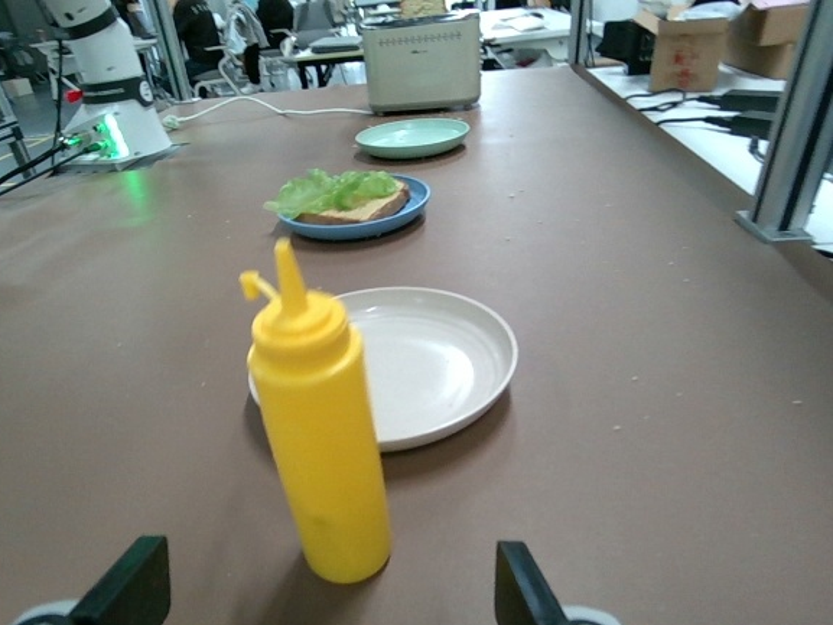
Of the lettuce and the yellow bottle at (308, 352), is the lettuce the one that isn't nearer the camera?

Yes.

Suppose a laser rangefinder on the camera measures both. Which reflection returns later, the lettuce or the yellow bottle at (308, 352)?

The lettuce.

